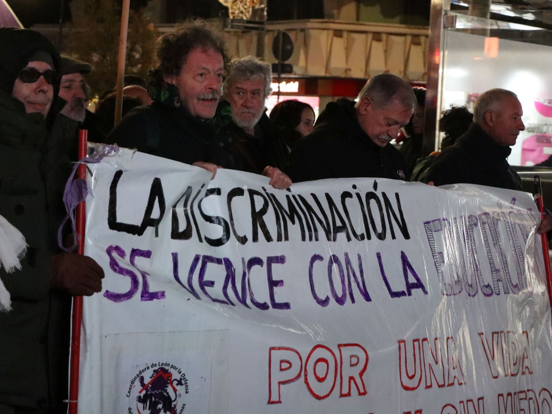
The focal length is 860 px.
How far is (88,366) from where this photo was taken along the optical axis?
2860 millimetres

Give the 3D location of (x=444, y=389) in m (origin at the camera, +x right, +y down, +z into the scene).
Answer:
(0.76, 0.82, 3.85)

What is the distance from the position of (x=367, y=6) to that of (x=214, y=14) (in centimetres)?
425

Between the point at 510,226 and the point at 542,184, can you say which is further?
the point at 542,184

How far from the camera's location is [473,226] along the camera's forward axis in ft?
14.3

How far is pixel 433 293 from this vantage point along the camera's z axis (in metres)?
3.97

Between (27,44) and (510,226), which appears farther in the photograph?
(510,226)

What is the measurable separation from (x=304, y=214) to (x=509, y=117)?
7.05ft

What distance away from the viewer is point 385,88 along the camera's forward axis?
14.5ft

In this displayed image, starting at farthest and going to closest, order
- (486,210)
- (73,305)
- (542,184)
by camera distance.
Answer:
1. (542,184)
2. (486,210)
3. (73,305)

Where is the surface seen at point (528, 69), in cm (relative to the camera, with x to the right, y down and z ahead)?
(212, -116, 717)

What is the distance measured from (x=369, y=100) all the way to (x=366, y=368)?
1517 mm

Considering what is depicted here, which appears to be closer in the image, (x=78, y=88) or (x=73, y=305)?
(x=73, y=305)

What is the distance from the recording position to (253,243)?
3371 mm

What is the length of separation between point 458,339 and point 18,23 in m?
3.24

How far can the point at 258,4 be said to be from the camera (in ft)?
54.0

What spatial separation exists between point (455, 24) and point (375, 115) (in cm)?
274

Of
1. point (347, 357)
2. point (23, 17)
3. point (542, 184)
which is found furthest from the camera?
point (23, 17)

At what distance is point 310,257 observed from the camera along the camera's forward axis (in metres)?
3.54

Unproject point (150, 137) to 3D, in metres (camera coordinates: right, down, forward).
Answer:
(-0.51, -0.28, 3.46)

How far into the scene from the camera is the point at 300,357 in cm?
335

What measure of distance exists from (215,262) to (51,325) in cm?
64

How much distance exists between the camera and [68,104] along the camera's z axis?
4.62 meters
